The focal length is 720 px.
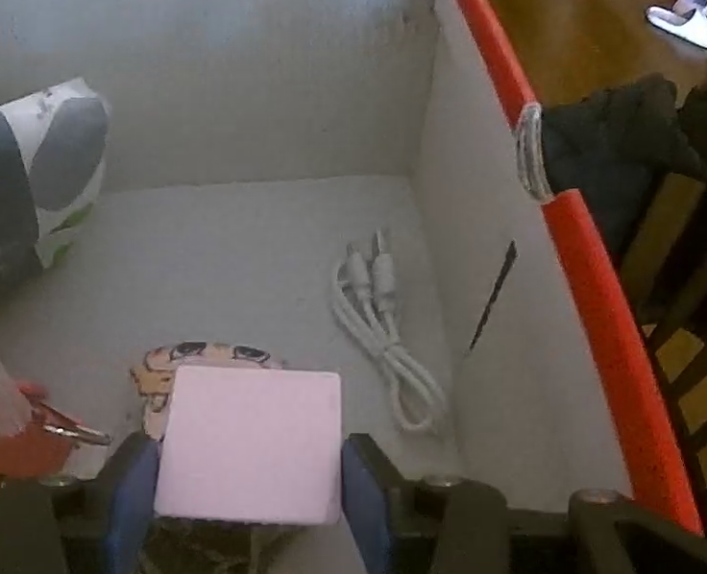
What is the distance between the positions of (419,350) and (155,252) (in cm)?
10.4

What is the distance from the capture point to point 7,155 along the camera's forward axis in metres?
0.185

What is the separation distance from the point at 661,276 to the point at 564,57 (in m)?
1.247

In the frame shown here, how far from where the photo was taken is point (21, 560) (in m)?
0.068

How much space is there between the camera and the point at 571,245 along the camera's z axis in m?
0.142

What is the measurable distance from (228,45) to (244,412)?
0.455ft

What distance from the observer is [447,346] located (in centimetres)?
24.4

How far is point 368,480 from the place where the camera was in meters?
0.118

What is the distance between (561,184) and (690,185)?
11.7 centimetres

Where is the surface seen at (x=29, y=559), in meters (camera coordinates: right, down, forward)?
(-0.035, 0.030, 0.069)

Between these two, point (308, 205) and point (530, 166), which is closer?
point (530, 166)

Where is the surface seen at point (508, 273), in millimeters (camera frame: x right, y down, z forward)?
(39, -3, 178)

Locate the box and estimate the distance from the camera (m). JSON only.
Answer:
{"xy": [170, 58], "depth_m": 0.235}

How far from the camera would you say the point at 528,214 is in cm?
16.0

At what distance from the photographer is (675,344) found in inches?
25.17

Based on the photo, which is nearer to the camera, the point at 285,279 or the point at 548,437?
the point at 548,437

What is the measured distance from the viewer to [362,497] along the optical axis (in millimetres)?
120
